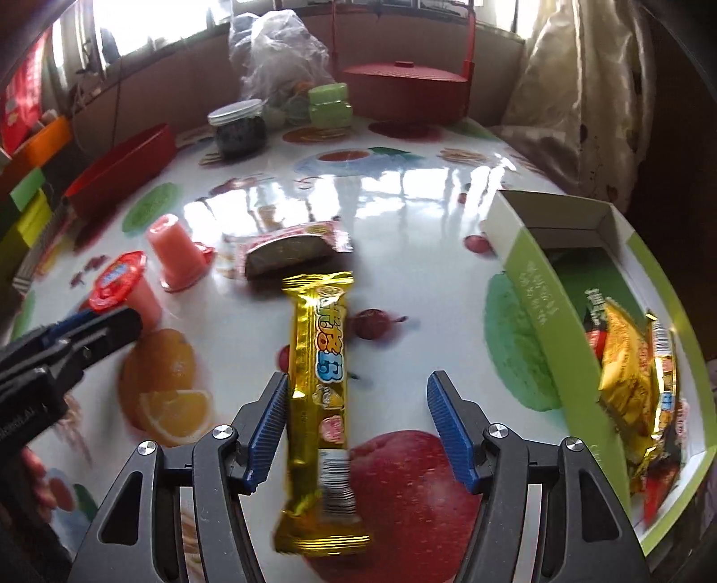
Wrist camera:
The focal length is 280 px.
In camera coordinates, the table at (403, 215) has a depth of 7.7 inches.
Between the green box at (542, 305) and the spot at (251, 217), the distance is 8.4 inches.
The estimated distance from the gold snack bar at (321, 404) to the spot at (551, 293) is 4.9 inches.
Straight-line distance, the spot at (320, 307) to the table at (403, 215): 4.4 inches.
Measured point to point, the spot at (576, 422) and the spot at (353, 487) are 4.4 inches apart.
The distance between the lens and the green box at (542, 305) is 5.0 inches.
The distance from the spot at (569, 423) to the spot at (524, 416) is 1.1 inches.
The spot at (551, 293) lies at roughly 4.6 inches from the camera.
